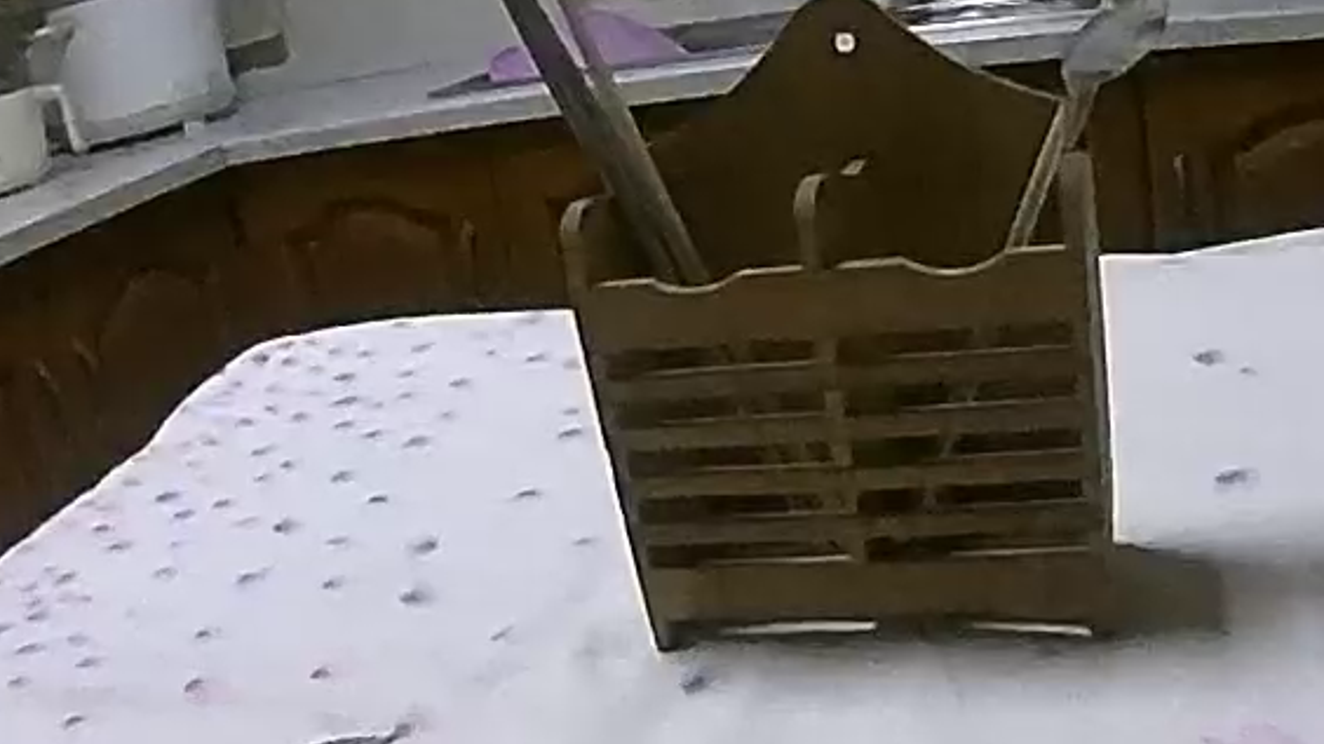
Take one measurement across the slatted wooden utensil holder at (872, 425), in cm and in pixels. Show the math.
True size ~ 14.5 cm
Opposite edges: (580, 331), (1096, 302)
Apparent size = sqrt((1096 - 580)**2 + (331 - 302)**2) = 517 px
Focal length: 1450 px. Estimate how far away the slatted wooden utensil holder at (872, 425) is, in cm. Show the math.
Depth = focal length * true size / apparent size = 1450 * 14.5 / 517 = 40.7 cm
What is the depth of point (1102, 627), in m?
0.414
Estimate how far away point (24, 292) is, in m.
1.287
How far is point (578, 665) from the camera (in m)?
0.429
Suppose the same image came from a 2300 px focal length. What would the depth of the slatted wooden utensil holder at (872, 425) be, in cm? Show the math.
Depth = focal length * true size / apparent size = 2300 * 14.5 / 517 = 64.5 cm
